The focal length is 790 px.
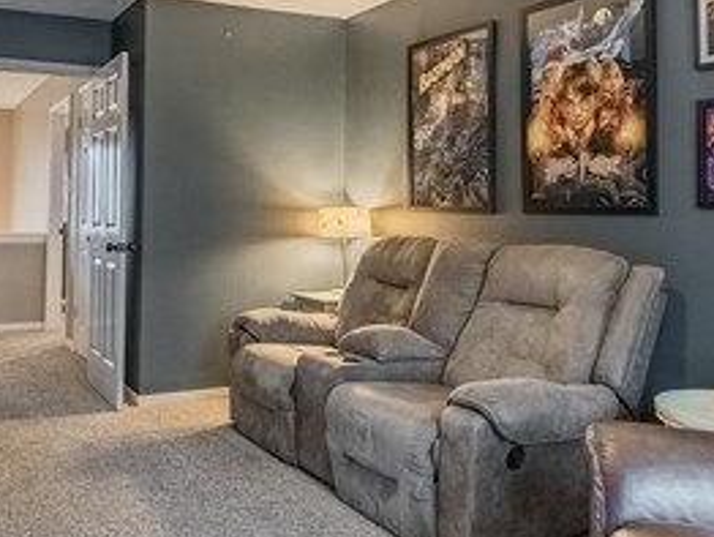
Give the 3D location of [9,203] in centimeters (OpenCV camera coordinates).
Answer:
(-399, -74, 859)

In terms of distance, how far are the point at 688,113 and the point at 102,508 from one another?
2717mm

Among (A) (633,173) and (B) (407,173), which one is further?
(B) (407,173)

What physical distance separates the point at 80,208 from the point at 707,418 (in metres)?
4.46

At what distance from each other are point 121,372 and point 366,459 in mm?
2006

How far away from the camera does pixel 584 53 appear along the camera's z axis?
3.52 metres

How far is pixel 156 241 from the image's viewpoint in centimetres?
463

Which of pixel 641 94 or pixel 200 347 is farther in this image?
pixel 200 347

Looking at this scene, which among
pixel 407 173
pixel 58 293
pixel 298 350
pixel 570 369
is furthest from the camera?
pixel 58 293

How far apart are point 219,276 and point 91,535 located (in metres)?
2.17

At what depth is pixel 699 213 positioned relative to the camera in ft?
10.4

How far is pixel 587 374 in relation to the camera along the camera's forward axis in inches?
123

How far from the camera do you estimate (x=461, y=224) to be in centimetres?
432

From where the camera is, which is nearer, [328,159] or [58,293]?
[328,159]

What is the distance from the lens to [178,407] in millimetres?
4667

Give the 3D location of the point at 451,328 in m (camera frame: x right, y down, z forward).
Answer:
(0.39, 0.24, 3.67)

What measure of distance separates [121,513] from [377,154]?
271 cm

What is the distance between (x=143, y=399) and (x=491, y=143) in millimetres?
2458

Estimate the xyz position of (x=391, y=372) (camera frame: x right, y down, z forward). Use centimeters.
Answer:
(12, 42, 353)

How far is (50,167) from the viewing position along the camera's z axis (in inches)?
284

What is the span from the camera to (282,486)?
348 centimetres

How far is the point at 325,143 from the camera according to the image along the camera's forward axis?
5.19m

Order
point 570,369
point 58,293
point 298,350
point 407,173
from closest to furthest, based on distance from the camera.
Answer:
1. point 570,369
2. point 298,350
3. point 407,173
4. point 58,293
